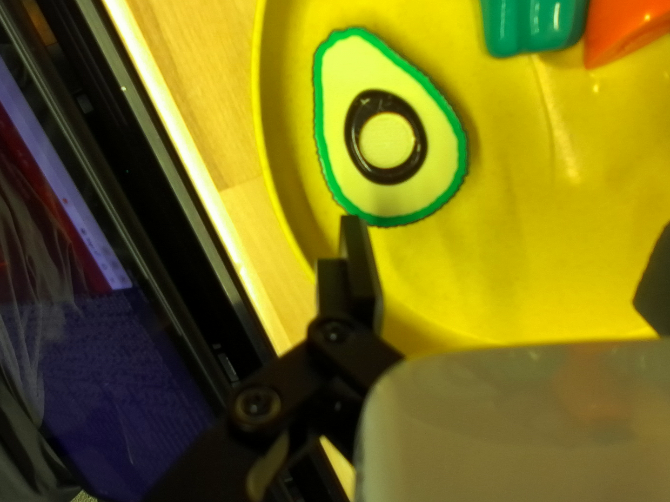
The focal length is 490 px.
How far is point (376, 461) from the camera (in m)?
0.066
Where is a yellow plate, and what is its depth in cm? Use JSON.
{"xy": [546, 289], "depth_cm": 20.8}
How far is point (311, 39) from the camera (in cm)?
17.4
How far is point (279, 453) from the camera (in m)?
0.093
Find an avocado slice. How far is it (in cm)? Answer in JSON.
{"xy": [436, 140], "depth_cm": 16.5}
